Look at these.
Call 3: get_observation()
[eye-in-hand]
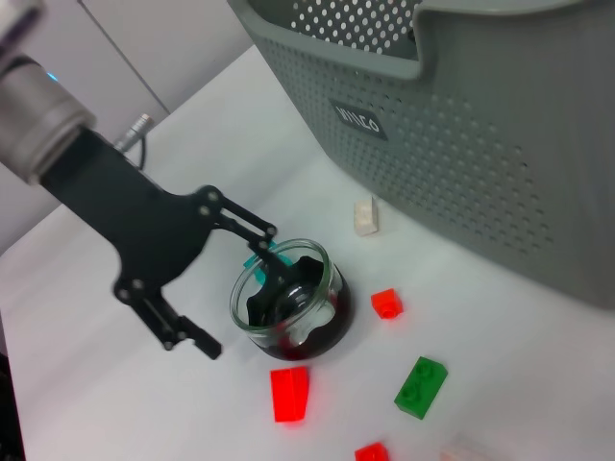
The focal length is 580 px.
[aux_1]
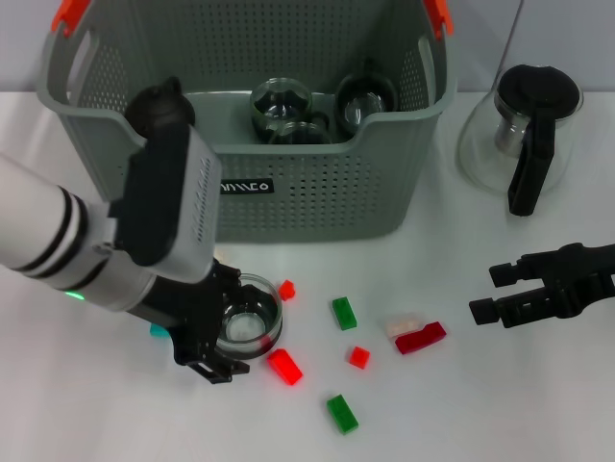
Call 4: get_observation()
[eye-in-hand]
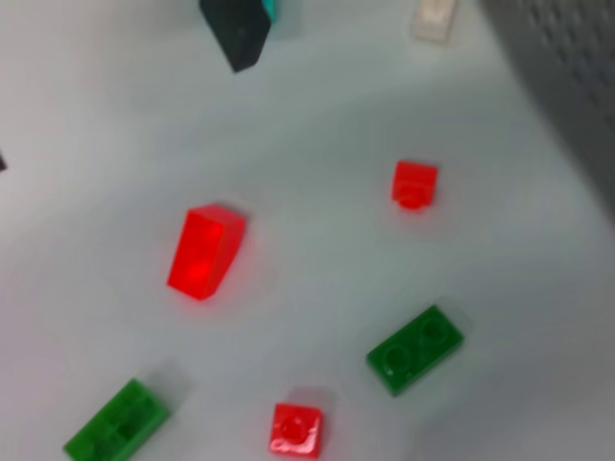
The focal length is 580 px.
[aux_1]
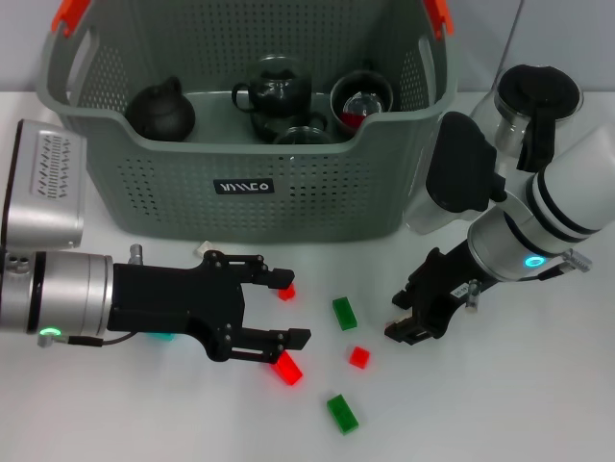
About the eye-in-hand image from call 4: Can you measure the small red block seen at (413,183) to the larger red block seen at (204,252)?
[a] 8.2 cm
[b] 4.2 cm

a

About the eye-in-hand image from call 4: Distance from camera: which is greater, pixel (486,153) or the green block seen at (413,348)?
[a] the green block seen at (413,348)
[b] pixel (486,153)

b

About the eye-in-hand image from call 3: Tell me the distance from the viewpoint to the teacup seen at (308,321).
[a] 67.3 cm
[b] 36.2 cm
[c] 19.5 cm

b

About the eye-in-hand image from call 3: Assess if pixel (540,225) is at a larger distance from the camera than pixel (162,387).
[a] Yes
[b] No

b

